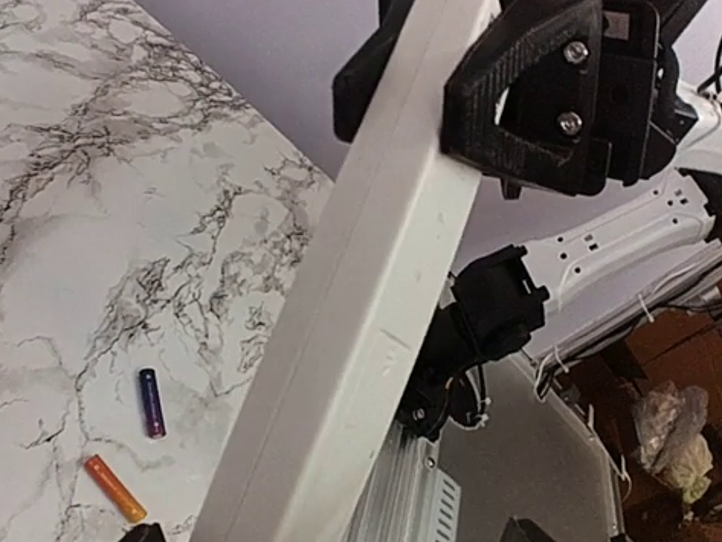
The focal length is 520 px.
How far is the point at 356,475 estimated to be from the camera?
97mm

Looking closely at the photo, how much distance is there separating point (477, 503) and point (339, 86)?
467mm

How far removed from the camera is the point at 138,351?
305 mm

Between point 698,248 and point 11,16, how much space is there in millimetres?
877

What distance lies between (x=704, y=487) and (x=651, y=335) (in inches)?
28.42

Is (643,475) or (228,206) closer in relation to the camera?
(228,206)

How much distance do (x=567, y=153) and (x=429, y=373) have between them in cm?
38.3

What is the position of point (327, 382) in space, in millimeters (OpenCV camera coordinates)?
(-6, 20, 90)

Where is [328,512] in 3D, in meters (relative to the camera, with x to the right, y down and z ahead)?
(-0.006, 0.047, 0.093)

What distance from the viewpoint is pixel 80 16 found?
45.4 centimetres

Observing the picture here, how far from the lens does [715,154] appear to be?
31.5 cm

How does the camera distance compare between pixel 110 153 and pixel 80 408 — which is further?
pixel 110 153

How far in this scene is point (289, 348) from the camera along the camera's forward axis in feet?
0.311

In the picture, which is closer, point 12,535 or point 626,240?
point 12,535

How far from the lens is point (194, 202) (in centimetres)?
42.9

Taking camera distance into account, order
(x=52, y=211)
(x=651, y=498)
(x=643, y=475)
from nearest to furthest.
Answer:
(x=52, y=211), (x=643, y=475), (x=651, y=498)

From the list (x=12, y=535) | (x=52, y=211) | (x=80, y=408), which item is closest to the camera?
(x=12, y=535)

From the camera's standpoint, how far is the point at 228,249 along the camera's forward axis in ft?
1.393

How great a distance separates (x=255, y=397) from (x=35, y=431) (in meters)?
0.211

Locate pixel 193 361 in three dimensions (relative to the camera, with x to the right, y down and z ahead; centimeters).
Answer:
(-11.4, 6.1, 33.4)

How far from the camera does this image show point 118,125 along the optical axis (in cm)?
40.7

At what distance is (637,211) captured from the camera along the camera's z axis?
0.437 metres

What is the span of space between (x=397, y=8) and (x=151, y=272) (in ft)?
0.941
